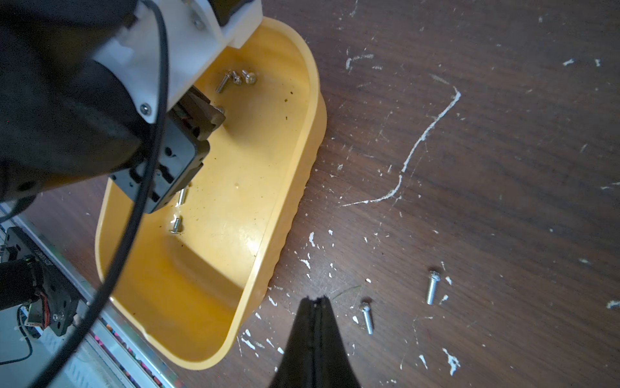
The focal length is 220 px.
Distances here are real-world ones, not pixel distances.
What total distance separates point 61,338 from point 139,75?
439 mm

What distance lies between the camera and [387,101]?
7.06 inches

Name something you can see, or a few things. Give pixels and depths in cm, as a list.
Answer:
- tabletop [503, 151]: 15.5 cm

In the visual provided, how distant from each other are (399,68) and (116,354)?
1.521 ft

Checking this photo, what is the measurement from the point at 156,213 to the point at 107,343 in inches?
8.59

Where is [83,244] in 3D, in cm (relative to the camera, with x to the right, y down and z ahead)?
(-32.8, 7.4, 31.4)

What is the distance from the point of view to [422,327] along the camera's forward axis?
0.567 ft

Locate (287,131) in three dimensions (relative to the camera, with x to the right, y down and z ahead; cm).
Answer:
(-2.1, -5.2, 20.6)

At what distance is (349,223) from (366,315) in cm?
7.2

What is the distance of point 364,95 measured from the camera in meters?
0.185

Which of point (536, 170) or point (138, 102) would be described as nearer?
point (138, 102)

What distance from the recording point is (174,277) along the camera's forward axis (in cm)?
23.4

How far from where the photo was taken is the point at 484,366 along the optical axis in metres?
0.160

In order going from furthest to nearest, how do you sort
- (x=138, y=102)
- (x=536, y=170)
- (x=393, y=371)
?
(x=393, y=371) → (x=536, y=170) → (x=138, y=102)

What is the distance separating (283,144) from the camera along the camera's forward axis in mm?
207

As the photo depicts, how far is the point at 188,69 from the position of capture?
106 mm

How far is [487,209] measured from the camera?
15.8 cm
